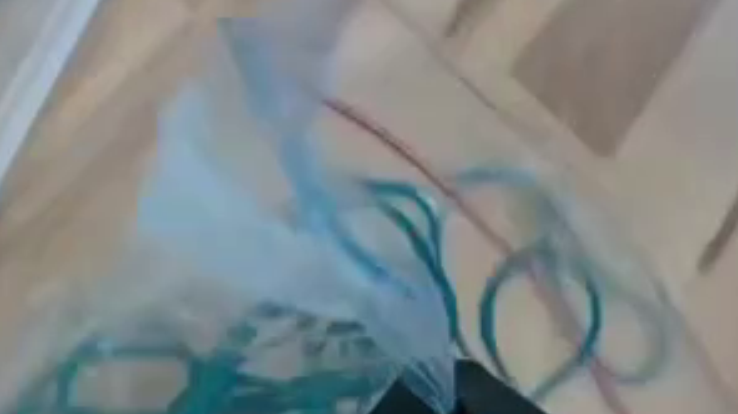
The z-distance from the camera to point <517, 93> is 10 in.
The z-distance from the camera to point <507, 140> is 10 in.
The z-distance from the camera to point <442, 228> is 9 in.
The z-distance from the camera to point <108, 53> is 9 in.
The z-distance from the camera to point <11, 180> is 8 in.
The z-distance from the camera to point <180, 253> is 8 in.
